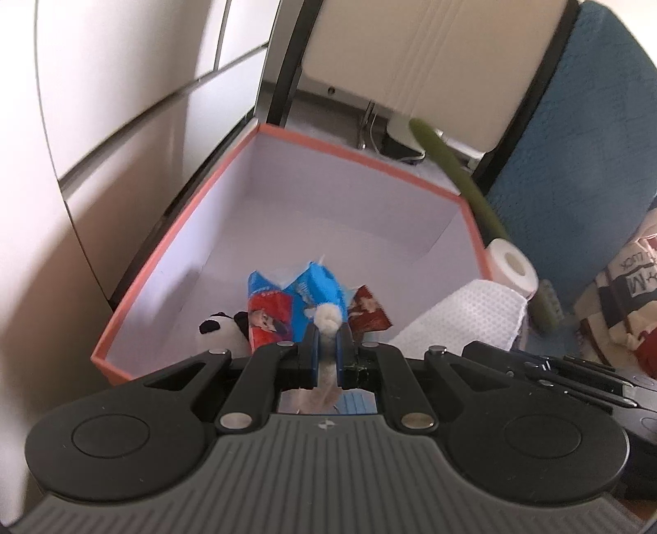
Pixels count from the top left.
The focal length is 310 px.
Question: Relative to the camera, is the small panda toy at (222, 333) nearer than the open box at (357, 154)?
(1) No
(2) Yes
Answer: (2) Yes

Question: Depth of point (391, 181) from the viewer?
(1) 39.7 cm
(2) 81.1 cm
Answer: (1) 39.7 cm

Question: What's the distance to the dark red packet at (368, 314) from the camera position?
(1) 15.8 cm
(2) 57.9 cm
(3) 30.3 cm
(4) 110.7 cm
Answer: (3) 30.3 cm

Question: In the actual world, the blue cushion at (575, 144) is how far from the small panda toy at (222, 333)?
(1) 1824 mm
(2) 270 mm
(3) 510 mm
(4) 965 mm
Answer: (3) 510 mm

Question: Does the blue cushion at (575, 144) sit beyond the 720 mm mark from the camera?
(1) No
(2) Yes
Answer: (1) No

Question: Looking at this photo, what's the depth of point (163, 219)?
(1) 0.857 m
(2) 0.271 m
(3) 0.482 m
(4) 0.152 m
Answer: (3) 0.482 m

